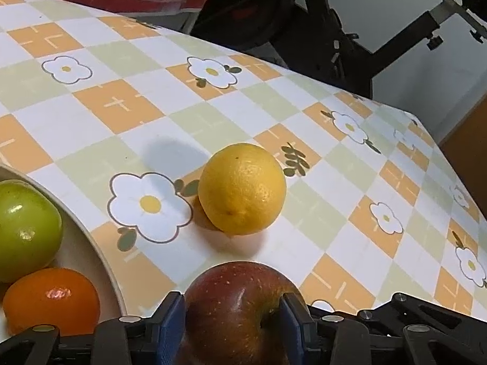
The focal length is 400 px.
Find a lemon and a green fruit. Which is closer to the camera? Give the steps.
Lemon: pixel (241, 192), depth: about 22.7 cm
Green fruit: pixel (13, 227), depth: about 14.5 cm
Compare the depths: 14.5 < 22.7
Answer: green fruit
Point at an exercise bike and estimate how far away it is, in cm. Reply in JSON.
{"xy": [250, 9], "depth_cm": 125.0}
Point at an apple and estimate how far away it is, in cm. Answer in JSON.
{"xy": [232, 335], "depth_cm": 14.4}
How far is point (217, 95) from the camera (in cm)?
36.7
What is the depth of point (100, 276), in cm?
17.3
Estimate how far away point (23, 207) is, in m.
0.151
